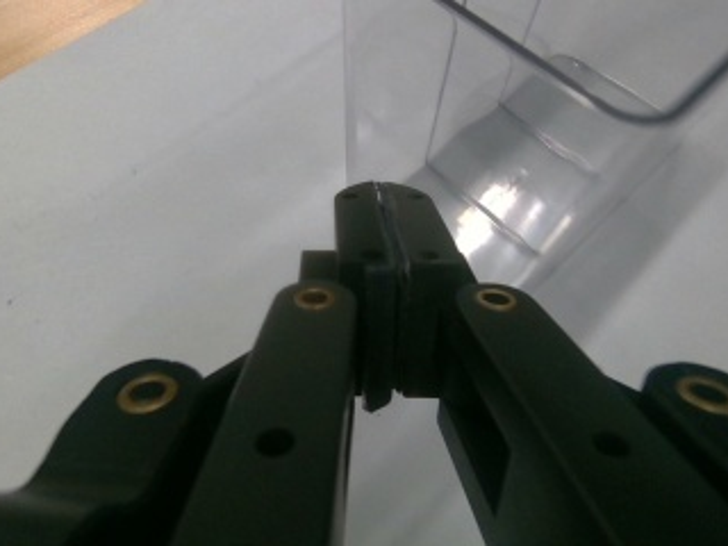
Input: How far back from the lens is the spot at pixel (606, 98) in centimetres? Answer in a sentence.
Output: Looking through the camera, the spot at pixel (606, 98) is about 19.4cm away.
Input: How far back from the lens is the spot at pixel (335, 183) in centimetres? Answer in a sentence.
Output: Looking through the camera, the spot at pixel (335, 183) is about 17.8cm away.
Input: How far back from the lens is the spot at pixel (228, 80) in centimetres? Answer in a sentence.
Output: Looking through the camera, the spot at pixel (228, 80) is about 19.7cm away.
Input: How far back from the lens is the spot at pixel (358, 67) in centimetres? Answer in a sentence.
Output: Looking through the camera, the spot at pixel (358, 67) is about 20.2cm away.
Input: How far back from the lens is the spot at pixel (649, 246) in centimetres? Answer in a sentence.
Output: Looking through the camera, the spot at pixel (649, 246) is about 16.8cm away.
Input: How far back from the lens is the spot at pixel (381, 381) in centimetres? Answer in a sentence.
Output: Looking through the camera, the spot at pixel (381, 381) is about 9.4cm away.
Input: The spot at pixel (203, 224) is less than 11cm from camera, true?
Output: no
